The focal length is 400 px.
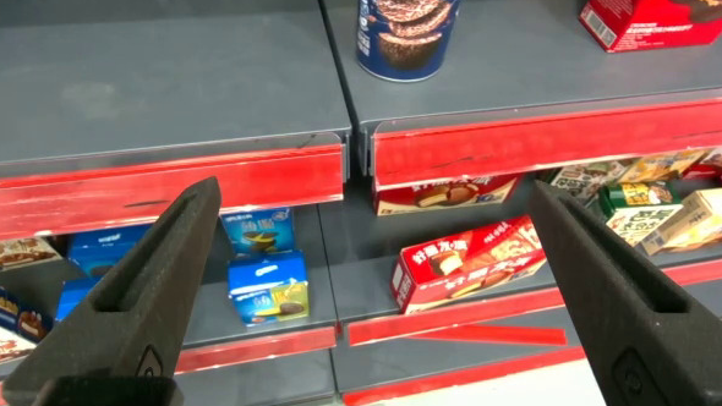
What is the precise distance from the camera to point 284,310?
570 mm

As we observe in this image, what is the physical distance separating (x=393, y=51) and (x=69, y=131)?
213 millimetres

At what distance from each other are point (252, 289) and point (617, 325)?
1.519 feet

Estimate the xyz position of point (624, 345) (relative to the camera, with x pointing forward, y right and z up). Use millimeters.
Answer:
(82, 54, -29)

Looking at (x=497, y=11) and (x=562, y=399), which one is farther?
(x=562, y=399)

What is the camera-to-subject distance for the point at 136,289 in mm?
81

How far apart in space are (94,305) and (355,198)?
0.662m

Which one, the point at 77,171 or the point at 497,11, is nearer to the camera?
the point at 77,171

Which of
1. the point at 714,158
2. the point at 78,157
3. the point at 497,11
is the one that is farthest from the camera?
the point at 714,158

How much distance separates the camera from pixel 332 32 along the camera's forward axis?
1.013ft

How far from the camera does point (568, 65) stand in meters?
0.305

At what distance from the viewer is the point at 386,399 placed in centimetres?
104.7

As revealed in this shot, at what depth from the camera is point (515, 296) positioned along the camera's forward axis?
0.653m

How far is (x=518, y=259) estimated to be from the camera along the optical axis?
23.08 inches

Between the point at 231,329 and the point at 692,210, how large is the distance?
2.445 ft

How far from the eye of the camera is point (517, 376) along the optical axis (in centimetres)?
113.1

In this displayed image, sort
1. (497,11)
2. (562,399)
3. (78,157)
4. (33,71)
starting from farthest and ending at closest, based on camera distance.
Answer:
(562,399) > (497,11) > (33,71) > (78,157)

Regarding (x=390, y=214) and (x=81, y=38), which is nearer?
(x=81, y=38)

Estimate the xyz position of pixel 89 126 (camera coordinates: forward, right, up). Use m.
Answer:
(0.246, -0.172, 0.049)

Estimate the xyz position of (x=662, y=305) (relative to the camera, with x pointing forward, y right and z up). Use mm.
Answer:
(83, 61, -21)

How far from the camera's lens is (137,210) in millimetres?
246

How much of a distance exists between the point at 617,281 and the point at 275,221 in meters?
0.529

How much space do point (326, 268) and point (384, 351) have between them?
427 millimetres
